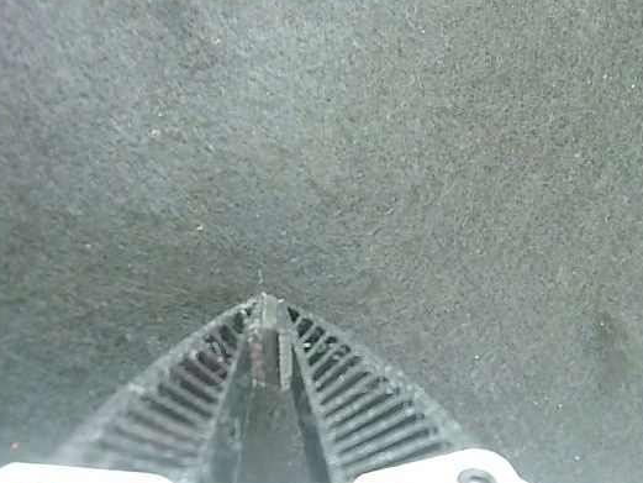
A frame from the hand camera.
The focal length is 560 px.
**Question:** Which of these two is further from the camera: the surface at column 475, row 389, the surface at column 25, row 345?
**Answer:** The surface at column 475, row 389

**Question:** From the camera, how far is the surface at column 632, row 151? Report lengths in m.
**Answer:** About 0.164 m

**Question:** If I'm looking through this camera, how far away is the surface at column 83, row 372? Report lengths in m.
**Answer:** About 0.123 m

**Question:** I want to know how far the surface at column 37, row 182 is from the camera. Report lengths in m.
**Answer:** About 0.124 m

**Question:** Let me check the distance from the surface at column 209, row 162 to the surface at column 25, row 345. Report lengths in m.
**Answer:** About 0.057 m

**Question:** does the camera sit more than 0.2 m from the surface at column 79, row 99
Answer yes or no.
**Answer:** No

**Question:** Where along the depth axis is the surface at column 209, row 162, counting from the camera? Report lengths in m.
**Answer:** About 0.134 m

